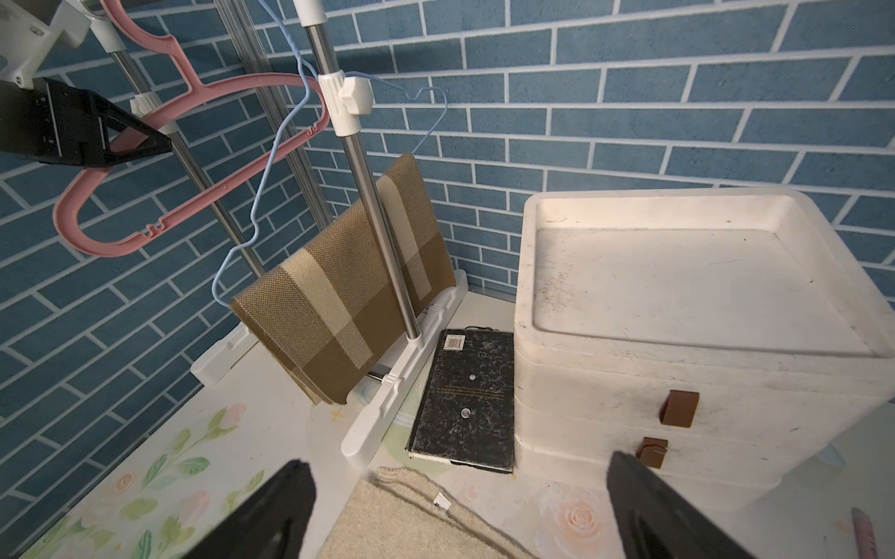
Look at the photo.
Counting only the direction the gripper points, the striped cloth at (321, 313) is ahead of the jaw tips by 26 cm.
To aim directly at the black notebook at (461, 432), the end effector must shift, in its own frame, down.
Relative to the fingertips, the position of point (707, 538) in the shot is lower.
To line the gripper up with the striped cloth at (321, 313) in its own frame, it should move 16 cm left and 10 cm down.
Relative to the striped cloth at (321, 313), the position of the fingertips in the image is lower.
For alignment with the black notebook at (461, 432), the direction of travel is right.
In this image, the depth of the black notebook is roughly 46 cm.
